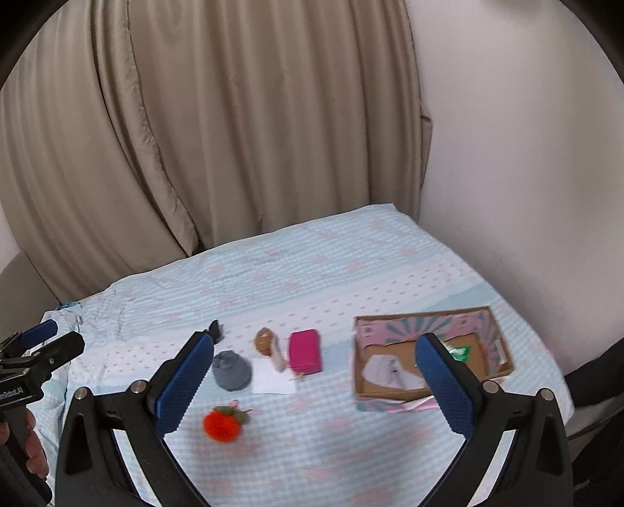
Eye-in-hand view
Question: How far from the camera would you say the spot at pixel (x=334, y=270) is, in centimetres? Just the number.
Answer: 74

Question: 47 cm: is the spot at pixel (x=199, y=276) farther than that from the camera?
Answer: Yes

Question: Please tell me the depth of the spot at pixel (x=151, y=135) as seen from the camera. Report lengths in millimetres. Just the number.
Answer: 625

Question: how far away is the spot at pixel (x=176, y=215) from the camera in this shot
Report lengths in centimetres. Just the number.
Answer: 82

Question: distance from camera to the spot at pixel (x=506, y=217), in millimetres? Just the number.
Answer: 579

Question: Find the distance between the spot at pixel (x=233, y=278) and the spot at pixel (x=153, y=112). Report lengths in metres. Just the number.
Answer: 0.72

